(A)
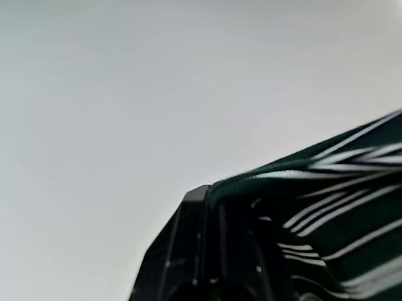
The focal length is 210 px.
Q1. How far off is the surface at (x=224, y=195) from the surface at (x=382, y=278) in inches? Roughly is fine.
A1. 4

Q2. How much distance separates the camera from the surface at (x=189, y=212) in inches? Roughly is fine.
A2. 3

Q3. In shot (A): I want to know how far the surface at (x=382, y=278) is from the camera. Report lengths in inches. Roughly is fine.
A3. 4

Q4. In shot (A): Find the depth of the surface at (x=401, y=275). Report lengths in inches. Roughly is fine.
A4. 4

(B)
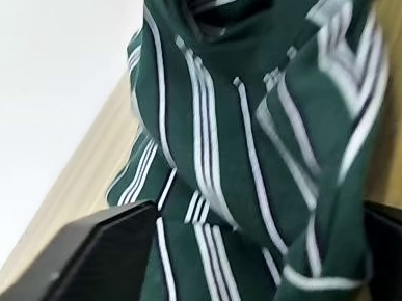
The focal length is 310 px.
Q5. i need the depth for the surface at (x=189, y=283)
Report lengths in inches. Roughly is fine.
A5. 5

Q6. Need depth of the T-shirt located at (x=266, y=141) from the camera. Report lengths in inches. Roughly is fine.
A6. 4

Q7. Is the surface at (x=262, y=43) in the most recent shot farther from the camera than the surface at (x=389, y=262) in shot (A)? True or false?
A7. True

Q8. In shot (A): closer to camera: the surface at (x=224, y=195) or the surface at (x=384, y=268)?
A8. surface at (x=224, y=195)

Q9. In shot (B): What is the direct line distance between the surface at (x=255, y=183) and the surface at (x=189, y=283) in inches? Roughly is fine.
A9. 2

